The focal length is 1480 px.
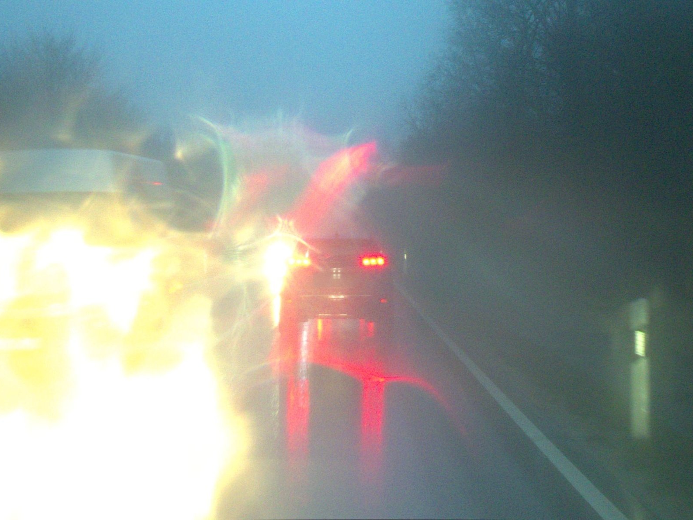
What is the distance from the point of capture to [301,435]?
2110cm

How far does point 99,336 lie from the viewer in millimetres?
17003

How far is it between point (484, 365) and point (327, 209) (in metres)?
4.64

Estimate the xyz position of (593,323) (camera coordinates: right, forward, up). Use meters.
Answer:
(1.88, 11.27, -0.48)

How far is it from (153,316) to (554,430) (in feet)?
23.1

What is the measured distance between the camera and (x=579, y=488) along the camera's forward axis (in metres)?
9.25

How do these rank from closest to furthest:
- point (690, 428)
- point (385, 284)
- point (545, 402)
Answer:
point (690, 428)
point (545, 402)
point (385, 284)

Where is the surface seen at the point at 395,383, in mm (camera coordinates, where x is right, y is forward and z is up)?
(698, 21316, -1763)

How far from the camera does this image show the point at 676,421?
11135 mm

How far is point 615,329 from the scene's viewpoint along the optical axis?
11.2 m

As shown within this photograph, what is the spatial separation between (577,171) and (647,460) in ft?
169

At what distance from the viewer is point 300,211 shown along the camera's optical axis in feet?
70.4

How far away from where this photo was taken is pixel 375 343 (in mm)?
21398

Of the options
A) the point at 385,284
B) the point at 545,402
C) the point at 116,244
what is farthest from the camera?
the point at 385,284

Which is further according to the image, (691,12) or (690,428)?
(691,12)

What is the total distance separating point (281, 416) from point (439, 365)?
2.37 meters

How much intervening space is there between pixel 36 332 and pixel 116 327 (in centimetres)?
90

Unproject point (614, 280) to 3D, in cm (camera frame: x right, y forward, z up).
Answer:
(203, 1120, -15)

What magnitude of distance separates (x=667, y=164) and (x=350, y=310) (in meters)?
30.4

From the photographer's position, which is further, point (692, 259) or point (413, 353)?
point (413, 353)

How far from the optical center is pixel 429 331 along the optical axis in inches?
839

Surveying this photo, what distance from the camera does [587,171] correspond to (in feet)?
202

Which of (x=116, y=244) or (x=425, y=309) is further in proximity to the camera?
(x=425, y=309)
